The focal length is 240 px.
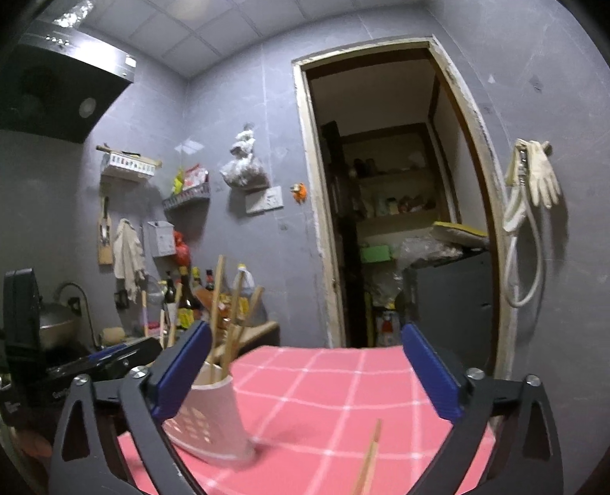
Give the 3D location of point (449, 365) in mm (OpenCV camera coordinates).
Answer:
(56, 45, 71)

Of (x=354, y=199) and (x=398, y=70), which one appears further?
(x=354, y=199)

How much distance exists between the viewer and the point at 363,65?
96.2 centimetres

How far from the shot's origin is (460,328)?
101.3cm

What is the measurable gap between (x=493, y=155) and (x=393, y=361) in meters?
0.844

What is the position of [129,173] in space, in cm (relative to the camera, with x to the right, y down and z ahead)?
(-76.8, -33.2, 80.2)

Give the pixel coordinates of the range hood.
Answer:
[62, 83]

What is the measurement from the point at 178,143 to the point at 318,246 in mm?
1048

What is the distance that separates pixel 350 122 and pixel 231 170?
1.515m

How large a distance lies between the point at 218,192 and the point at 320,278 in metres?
0.636

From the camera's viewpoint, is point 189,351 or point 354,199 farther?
point 354,199

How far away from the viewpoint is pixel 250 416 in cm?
30.0

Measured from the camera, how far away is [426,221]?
1.949m

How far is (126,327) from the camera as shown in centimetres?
76.2

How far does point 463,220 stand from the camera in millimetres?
1570

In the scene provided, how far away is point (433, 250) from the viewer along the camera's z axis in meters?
1.183

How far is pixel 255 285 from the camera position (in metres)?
0.998
